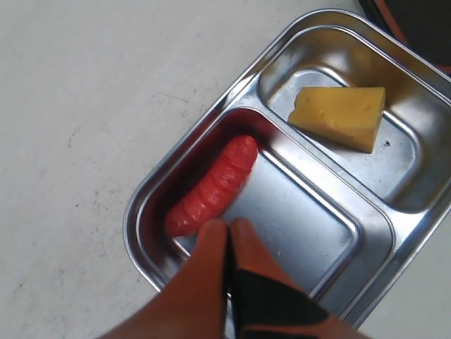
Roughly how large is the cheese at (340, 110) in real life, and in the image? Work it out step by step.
Physical size ≈ 6.9 cm
Opposite edges: (295, 98), (380, 121)
Apparent size = sqrt((380 - 295)^2 + (121 - 98)^2) = 88 px
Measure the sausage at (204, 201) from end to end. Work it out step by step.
Physical size ≈ 9.3 cm
Opposite edges: (174, 237), (255, 142)
Apparent size = sqrt((255 - 174)^2 + (237 - 142)^2) = 125 px
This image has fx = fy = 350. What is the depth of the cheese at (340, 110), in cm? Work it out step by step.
Depth = focal length * physical size / apparent size = 350 * 6.9 / 88 = 27.4 cm
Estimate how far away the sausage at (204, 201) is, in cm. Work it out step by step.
Depth = focal length * physical size / apparent size = 350 * 9.3 / 125 = 26.0 cm
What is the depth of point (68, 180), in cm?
28.5
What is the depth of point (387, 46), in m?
0.234
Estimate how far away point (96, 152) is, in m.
0.289
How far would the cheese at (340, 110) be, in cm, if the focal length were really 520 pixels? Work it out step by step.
Depth = focal length * physical size / apparent size = 520 * 6.9 / 88 = 40.8 cm
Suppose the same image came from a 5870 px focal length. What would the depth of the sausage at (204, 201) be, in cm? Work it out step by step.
Depth = focal length * physical size / apparent size = 5870 * 9.3 / 125 = 436.7 cm
